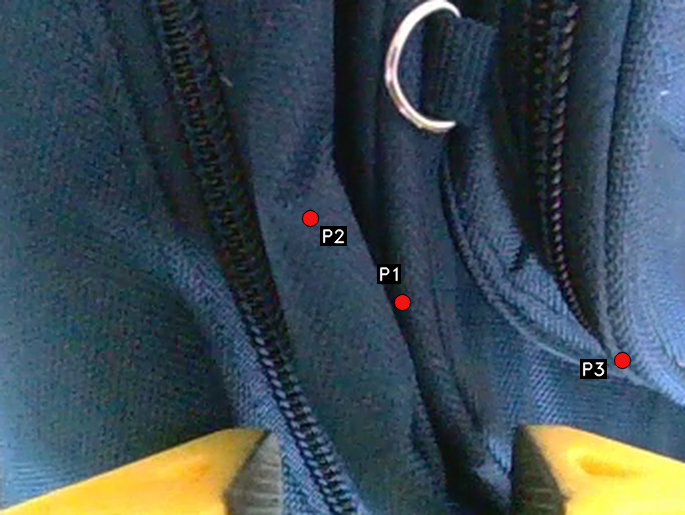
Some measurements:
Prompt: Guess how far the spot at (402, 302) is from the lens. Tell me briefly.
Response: The spot at (402, 302) sits about 9.8 cm away.

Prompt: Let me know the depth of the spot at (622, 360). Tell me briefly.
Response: It's about 11.2 cm away.

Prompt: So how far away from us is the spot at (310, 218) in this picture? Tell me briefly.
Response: Maybe 9.0 cm.

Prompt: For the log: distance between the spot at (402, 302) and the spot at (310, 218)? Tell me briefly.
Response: approx 1.7 cm

